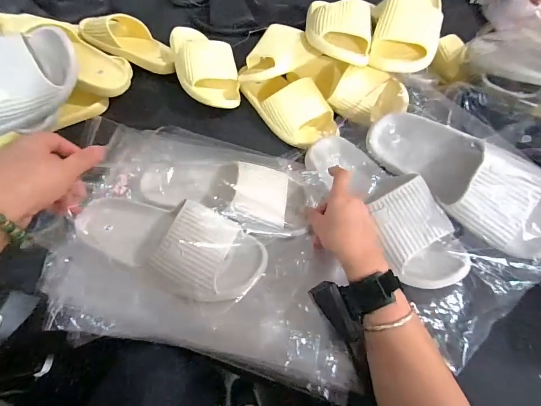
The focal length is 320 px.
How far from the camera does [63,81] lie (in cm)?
51.1

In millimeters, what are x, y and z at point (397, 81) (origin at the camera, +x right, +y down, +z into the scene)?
(217, -207, 557)

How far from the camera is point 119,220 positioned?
467 mm

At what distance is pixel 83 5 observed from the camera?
31.97 inches

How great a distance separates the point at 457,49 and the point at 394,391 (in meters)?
0.661

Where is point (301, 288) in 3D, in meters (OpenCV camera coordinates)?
(0.041, 0.111, 0.423)

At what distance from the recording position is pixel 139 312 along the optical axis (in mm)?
405

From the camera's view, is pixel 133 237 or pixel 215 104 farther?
pixel 215 104

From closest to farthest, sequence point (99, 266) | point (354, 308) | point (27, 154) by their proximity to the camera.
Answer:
point (27, 154) → point (354, 308) → point (99, 266)

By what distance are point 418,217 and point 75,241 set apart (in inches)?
18.79

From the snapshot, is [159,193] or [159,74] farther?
[159,74]

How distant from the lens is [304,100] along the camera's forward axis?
1.928 feet

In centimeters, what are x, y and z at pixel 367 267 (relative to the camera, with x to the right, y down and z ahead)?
(11.1, 7.4, 37.3)

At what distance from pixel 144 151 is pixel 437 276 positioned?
482 mm

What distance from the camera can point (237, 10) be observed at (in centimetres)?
76.7

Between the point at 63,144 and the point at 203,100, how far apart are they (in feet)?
0.968

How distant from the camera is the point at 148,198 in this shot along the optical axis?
1.605 feet

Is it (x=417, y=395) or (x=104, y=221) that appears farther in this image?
(x=104, y=221)

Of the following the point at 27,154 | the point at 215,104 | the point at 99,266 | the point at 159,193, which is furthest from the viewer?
the point at 215,104

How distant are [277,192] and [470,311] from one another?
293mm

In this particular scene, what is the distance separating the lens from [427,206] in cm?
43.4

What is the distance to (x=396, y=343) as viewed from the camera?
1.160 feet

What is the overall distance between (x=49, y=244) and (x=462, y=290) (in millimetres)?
574
